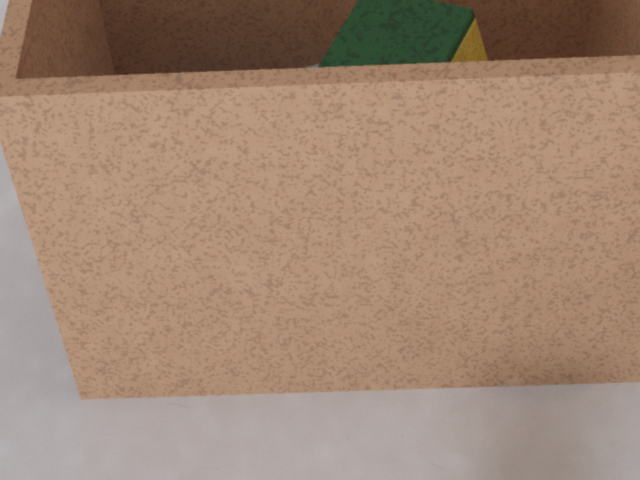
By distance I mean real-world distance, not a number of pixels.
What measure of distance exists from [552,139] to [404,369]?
177mm

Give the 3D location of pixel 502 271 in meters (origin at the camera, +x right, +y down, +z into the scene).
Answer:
(0.088, 0.015, 0.642)

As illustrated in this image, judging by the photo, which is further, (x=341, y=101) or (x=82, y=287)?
(x=82, y=287)

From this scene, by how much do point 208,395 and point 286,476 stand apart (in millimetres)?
67

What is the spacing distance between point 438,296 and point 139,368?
16.3cm

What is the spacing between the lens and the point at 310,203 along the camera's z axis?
605 mm

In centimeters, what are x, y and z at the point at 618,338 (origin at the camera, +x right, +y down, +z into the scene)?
(15.2, 5.0, 68.2)

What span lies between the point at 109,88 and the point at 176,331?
163 mm

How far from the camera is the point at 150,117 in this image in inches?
22.22

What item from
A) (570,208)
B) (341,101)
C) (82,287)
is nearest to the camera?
(341,101)

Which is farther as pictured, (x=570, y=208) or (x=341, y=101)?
(x=570, y=208)

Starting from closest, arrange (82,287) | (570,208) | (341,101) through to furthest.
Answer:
(341,101) < (570,208) < (82,287)

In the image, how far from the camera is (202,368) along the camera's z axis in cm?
69.9

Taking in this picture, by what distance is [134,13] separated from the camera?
0.76 meters

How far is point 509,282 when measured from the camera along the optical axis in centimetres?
64.8

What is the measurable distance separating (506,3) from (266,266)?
0.23 metres

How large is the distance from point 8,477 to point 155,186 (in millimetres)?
195

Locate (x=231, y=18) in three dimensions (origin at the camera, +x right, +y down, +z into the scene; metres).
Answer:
(-0.051, -0.127, 0.766)

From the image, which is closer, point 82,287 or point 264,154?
point 264,154

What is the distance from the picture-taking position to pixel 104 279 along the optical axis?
0.64 m

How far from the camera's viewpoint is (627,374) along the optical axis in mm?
706

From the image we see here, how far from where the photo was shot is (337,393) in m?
0.71

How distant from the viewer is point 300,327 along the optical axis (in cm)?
67.4
